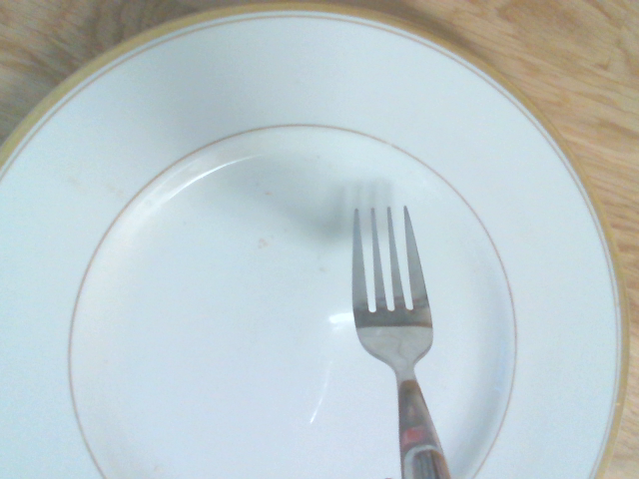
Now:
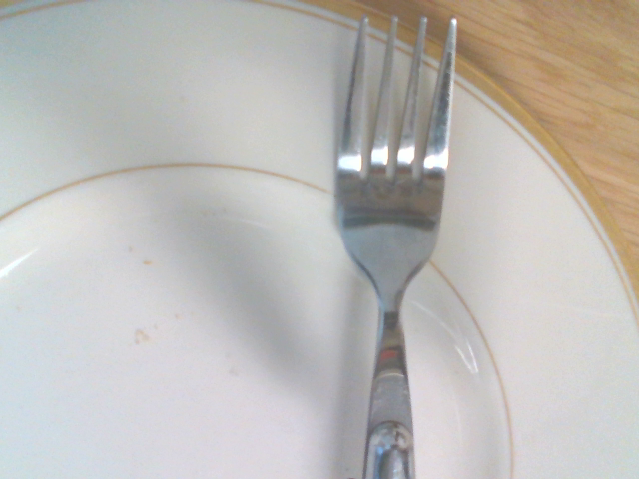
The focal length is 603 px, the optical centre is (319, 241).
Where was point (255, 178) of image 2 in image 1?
[338, 136]
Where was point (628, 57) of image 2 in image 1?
[585, 58]
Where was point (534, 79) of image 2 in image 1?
[521, 73]
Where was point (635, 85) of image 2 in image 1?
[591, 77]
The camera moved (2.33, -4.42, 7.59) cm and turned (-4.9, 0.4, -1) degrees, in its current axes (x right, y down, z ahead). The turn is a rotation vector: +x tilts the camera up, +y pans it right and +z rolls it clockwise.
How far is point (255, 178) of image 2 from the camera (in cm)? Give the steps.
In image 1: (338, 136)
Lens distortion: small
Without the rotation = (338, 136) rotated by (4.9, -0.4, 1) degrees = (336, 82)
Disparity in y = 82 - 178 = -96 px
Pixels from centre = 82 - 241 = -159 px
Depth = (focal length * move down - pixels from centre * move ahead) / disparity = (603 * (-4.42) - (-159) * 7.59) / (-96) = (-2665.26 - (-1206.81)) / (-96) = -1458.45 / (-96) = 15.2 cm
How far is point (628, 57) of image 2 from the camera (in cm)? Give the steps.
In image 1: (585, 58)
Lens distortion: small
Without the rotation = (585, 58) rotated by (4.9, -0.4, 1) degrees = (592, 6)
Disparity in y = 6 - 57 = -51 px
Pixels from centre = 6 - 241 = -235 px
Depth = (focal length * move down - pixels from centre * move ahead) / disparity = (603 * (-4.42) - (-235) * 7.59) / (-51) = (-2665.26 - (-1783.65)) / (-51) = -881.61 / (-51) = 17.3 cm
